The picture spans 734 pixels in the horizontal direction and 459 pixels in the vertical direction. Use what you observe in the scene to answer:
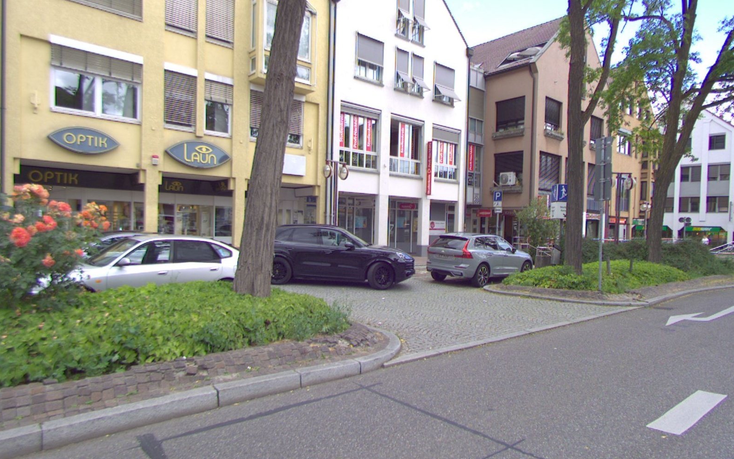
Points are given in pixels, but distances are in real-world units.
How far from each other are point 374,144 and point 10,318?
20.2m

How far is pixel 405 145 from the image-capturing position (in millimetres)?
26201

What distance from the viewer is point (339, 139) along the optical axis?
69.3 feet

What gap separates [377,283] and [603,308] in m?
5.61

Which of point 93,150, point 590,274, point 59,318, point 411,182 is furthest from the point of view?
point 411,182

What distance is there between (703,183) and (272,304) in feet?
192

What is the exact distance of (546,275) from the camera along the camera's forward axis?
41.5ft

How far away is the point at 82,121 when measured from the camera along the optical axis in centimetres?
1477

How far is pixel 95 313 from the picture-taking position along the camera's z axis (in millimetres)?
4707

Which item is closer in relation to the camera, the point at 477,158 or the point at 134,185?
the point at 134,185

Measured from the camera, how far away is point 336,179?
21.0 m

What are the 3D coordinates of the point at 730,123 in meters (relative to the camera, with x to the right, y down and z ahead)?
(38.53, -10.78, 48.33)

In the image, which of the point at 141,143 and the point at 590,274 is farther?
the point at 141,143

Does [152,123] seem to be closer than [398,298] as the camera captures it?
No

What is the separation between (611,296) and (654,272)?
4.45 metres

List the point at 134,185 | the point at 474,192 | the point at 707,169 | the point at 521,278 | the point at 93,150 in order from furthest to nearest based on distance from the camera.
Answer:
the point at 707,169, the point at 474,192, the point at 134,185, the point at 93,150, the point at 521,278

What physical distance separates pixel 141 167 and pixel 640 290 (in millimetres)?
15699

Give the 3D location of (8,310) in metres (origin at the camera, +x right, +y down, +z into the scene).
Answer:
(-3.47, 0.75, 4.49)

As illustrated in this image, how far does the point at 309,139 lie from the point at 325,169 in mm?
2629

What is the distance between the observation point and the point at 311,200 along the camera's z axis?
2341cm

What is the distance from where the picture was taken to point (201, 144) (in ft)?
55.8

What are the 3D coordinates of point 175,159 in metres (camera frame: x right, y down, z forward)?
(-6.87, -2.41, 16.61)

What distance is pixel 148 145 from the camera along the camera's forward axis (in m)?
15.9
